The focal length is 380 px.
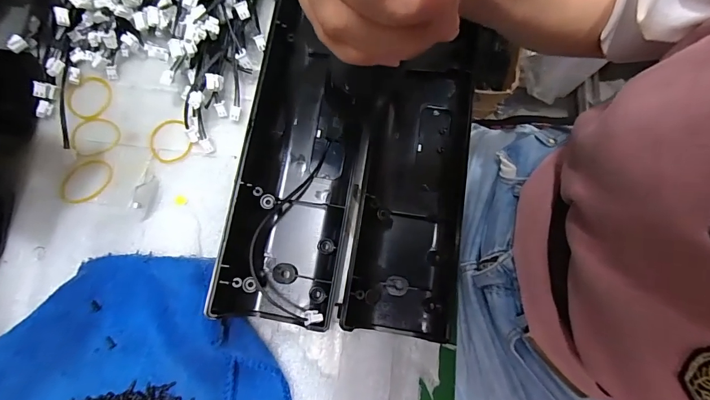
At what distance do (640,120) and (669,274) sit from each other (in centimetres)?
8.7

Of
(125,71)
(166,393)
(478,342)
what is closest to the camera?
(166,393)

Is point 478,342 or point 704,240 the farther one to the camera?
point 478,342

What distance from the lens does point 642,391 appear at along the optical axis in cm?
23.2

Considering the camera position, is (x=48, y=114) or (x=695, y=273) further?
(x=48, y=114)

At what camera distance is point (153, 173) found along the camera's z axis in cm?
25.5

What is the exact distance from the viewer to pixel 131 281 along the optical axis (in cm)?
23.0

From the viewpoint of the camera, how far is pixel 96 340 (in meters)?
0.225

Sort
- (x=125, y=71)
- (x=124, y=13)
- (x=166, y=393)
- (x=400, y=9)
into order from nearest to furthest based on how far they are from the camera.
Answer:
(x=400, y=9)
(x=166, y=393)
(x=124, y=13)
(x=125, y=71)

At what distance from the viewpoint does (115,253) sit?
0.235m

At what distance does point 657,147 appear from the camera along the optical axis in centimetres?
20.8

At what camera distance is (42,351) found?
0.213 meters

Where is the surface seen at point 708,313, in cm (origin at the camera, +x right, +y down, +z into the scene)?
(16.6, 5.4, 18.0)

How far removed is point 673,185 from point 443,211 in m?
0.120

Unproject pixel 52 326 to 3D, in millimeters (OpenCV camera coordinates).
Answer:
(-169, 70, 214)

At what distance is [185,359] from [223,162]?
12.5cm

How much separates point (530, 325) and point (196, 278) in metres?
0.294

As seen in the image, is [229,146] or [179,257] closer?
[179,257]

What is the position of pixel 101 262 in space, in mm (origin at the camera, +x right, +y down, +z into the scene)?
(-151, 38, 229)

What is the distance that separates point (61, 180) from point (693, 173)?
36.1 centimetres

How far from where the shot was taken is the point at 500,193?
42.1 centimetres

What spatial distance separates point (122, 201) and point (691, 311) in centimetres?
32.5

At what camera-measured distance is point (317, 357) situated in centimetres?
23.4
